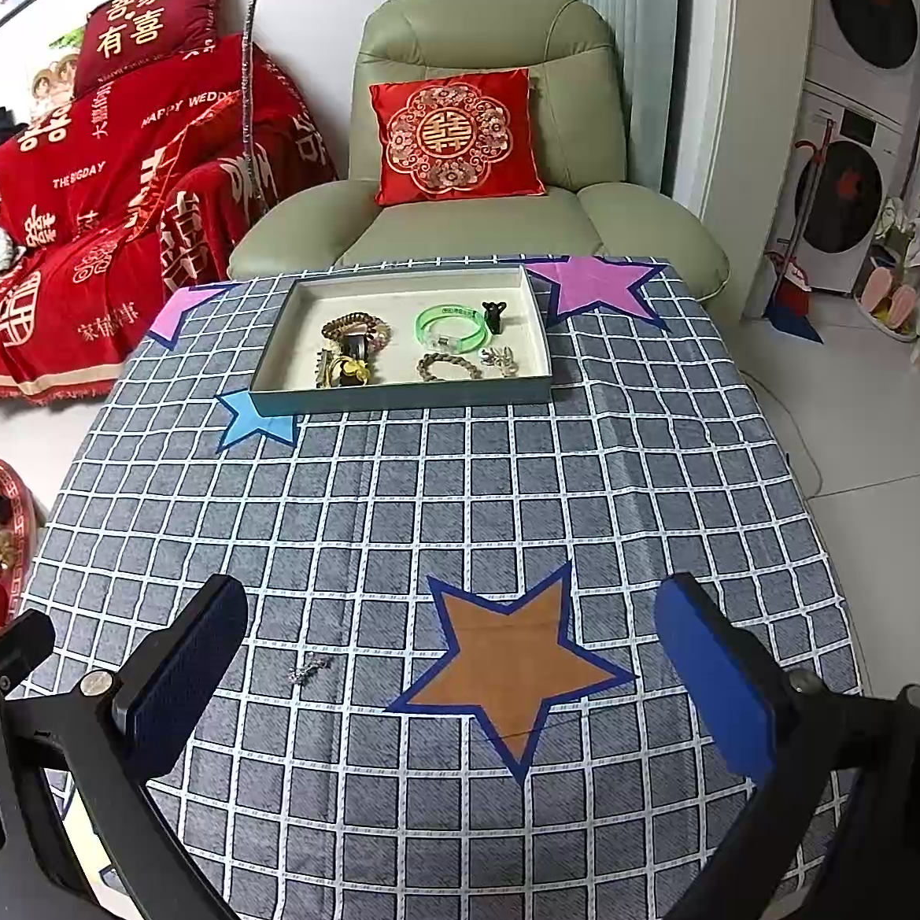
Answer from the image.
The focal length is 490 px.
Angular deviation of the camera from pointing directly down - 38 degrees
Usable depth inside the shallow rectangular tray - 2.6 centimetres
